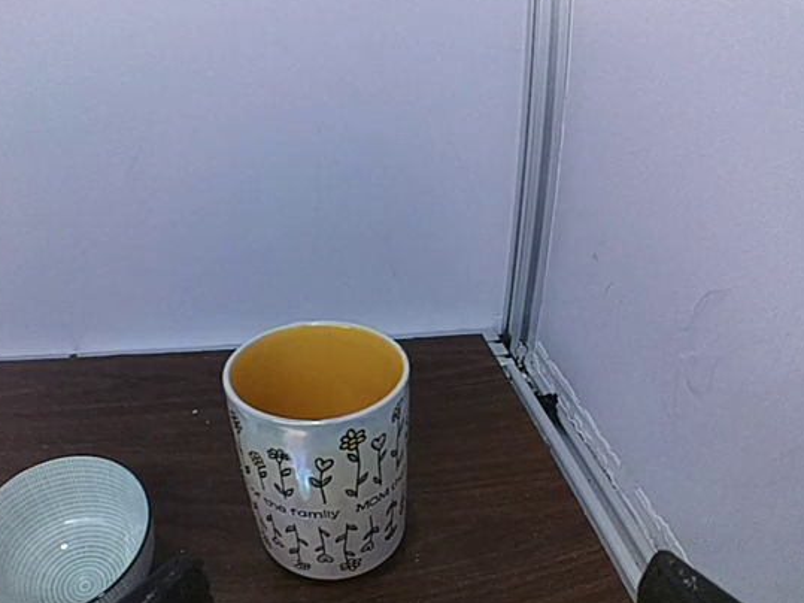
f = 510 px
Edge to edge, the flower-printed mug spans 8 cm.
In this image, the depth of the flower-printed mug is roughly 27 cm.
